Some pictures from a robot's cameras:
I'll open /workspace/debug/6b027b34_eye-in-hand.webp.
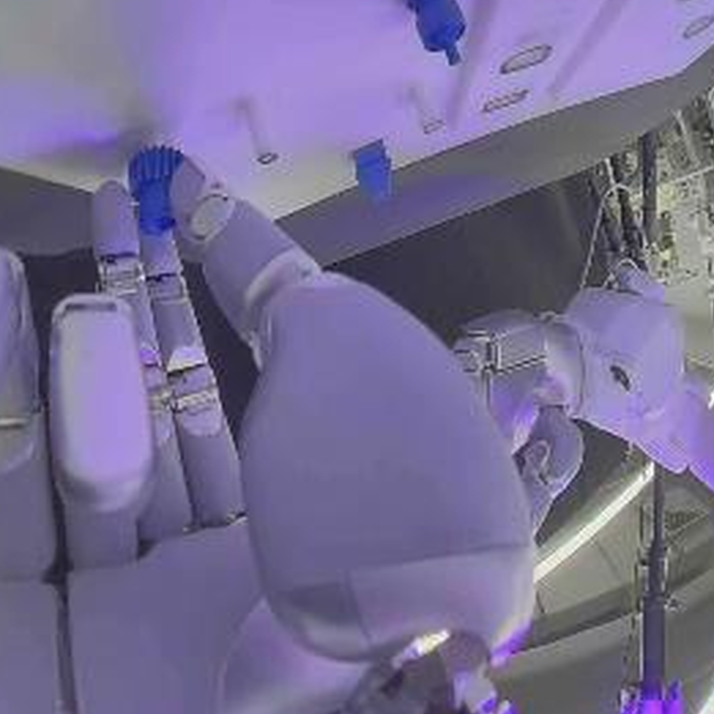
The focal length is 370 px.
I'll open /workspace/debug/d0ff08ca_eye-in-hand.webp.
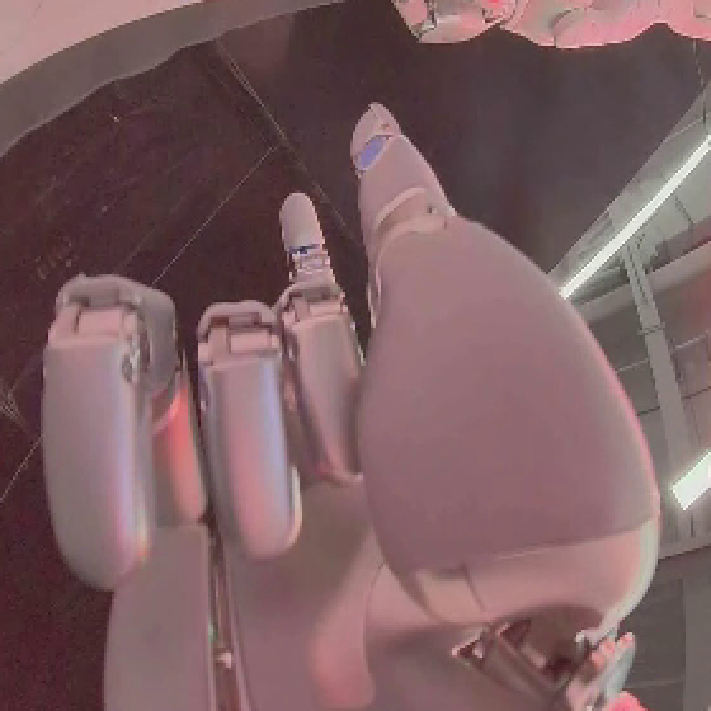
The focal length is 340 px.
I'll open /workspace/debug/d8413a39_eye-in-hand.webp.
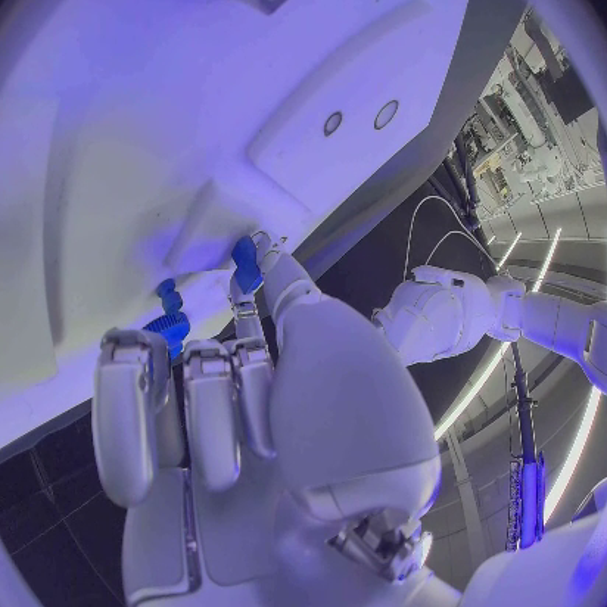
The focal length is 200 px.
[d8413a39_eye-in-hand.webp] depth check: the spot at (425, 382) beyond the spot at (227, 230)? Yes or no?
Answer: Yes
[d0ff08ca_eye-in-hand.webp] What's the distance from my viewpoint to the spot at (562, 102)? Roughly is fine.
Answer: 925 millimetres
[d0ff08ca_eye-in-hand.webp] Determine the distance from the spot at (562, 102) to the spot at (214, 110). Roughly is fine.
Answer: 1174 millimetres
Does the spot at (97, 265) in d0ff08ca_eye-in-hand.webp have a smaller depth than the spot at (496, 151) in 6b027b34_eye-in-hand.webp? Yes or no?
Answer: No
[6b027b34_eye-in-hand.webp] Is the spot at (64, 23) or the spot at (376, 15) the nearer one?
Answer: The spot at (64, 23)
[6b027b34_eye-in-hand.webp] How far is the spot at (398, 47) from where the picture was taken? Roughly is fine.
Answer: 117 millimetres
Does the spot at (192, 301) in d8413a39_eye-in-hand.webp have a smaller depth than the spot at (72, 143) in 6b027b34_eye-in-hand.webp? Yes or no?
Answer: No
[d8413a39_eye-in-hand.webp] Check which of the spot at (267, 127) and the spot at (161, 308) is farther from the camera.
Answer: The spot at (161, 308)
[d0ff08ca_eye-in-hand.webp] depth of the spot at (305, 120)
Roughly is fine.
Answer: 982 millimetres
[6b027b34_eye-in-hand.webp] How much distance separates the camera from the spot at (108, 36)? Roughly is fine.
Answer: 61 millimetres
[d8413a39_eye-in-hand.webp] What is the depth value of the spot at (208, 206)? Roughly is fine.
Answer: 88 millimetres
